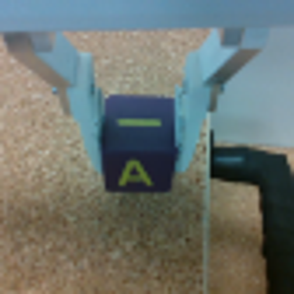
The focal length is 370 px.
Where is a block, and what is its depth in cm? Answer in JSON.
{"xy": [138, 152], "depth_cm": 18.9}
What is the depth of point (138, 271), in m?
0.185
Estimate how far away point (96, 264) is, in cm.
18.8
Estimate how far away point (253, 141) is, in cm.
52.6
